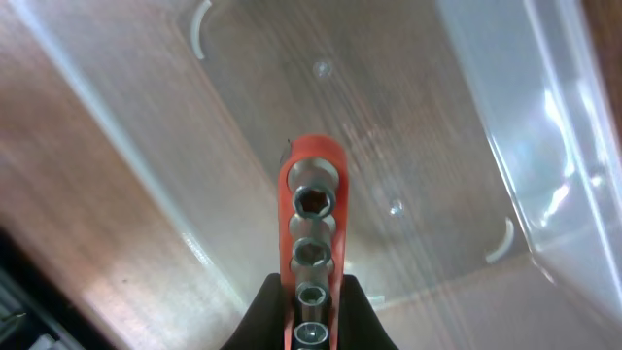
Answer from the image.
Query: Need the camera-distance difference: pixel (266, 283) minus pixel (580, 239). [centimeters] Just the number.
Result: -16.0
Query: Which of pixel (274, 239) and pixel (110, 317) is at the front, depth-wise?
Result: pixel (274, 239)
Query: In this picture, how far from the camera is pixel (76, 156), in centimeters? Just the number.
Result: 26.6
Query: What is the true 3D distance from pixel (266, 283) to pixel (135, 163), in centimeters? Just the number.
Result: 22.6
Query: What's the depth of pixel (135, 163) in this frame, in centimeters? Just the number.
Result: 26.3
